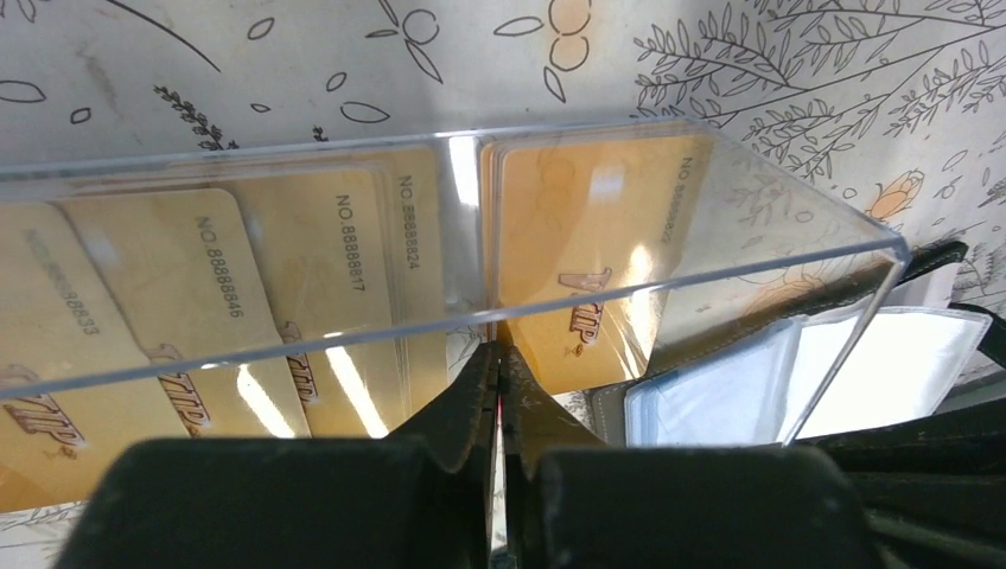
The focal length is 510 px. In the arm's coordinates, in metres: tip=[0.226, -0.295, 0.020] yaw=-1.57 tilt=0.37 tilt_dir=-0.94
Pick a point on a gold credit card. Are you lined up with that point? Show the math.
Gold credit card: at (68, 429)
Where the gripper would land: (488, 331)
Offset right in the image: about -0.105 m
Offset up in the image: about 0.008 m, ignoring height (the point only appears below the landing spot because of the viewpoint)
Image right, in the arm's axes = (cos(yaw), sin(yaw)) = (cos(-1.57), sin(-1.57)) = (0.001, -1.000)
Image up, in the arm's axes = (-sin(yaw), cos(yaw)) = (1.000, 0.001)
Move = offset right * image right + offset up * image up = -0.105 * (0.001, -1.000) + 0.008 * (1.000, 0.001) = (0.008, 0.105) m
New position = tip + move = (0.226, -0.295) + (0.008, 0.105) = (0.234, -0.190) m
Distance to move = sqrt(0.008^2 + 0.105^2) = 0.105 m
Lined up (within 0.02 m)? 0.105 >= 0.02, so no
